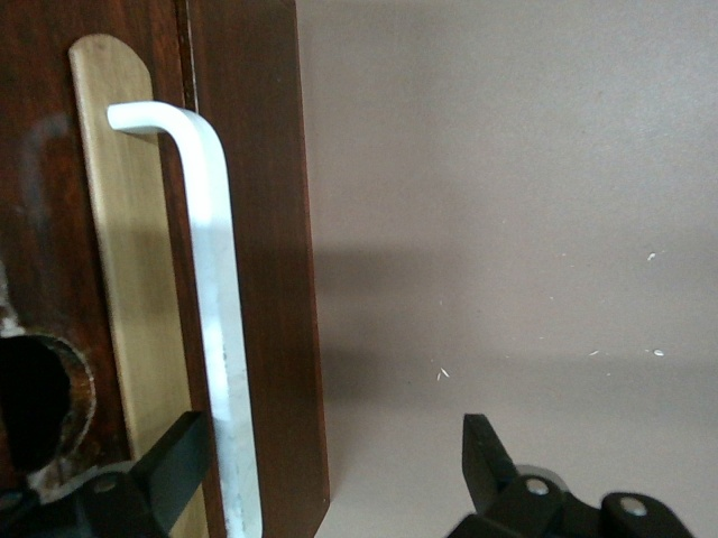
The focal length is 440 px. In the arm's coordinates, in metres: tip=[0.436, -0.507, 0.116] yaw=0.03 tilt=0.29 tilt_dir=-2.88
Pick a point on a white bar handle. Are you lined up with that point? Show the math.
White bar handle: at (213, 303)
Where the gripper would land: (401, 340)
Offset right in the image ~ -0.025 m
Offset up in the image ~ 0.059 m
Image right, in the arm's axes = (cos(yaw), sin(yaw)) = (cos(0.03), sin(0.03)) = (1.000, 0.030)
Image up, in the arm's axes = (-sin(yaw), cos(yaw)) = (-0.030, 1.000)
Move = offset right * image right + offset up * image up = -0.025 * (1.000, 0.030) + 0.059 * (-0.030, 1.000) = (-0.027, 0.058) m
Target = tip + move = (0.436, -0.507) + (-0.027, 0.058) = (0.409, -0.449) m
Distance to move = sqrt((-0.027)**2 + 0.058**2) = 0.064 m
Lined up (within 0.02 m)? 0.064 >= 0.02, so no
